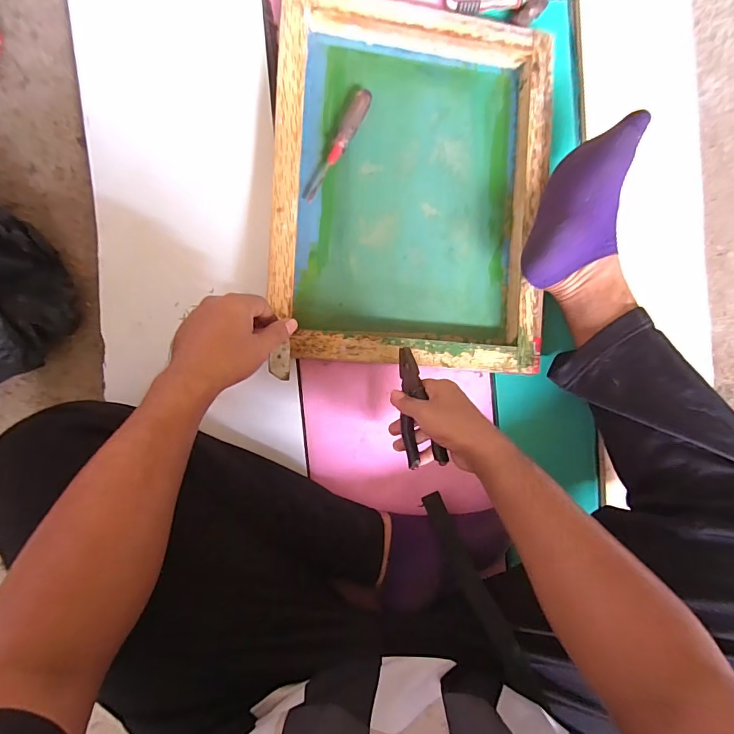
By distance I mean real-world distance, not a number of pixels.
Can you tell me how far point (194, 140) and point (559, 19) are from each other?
0.546m

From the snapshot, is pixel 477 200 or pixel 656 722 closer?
pixel 656 722

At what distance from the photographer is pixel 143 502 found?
1.055 feet

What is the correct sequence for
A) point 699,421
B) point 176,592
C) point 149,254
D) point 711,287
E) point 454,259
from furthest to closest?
point 711,287 > point 454,259 > point 149,254 > point 699,421 > point 176,592

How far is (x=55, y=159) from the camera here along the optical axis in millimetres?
538

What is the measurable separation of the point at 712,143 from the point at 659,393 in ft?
1.560

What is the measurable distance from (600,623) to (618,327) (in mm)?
353

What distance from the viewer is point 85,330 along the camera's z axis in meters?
0.526

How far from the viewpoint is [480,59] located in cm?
61.4

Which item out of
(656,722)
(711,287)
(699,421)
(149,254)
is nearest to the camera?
(656,722)

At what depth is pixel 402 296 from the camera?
1.968 feet

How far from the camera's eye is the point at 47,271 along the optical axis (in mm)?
495

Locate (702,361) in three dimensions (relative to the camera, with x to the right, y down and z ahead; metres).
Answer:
(0.532, -0.006, 0.692)

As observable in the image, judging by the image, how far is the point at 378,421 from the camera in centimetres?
58.2

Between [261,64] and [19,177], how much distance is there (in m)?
0.332

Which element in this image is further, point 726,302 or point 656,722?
point 726,302

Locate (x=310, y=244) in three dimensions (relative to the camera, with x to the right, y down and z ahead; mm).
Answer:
(-76, -161, 576)

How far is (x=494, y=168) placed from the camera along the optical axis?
62.5 centimetres

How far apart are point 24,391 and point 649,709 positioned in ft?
2.292

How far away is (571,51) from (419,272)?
396mm

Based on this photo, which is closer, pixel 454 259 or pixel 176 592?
pixel 176 592

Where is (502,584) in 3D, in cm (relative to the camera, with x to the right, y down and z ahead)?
(15.4, 25.0, 47.6)

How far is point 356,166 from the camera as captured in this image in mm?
593
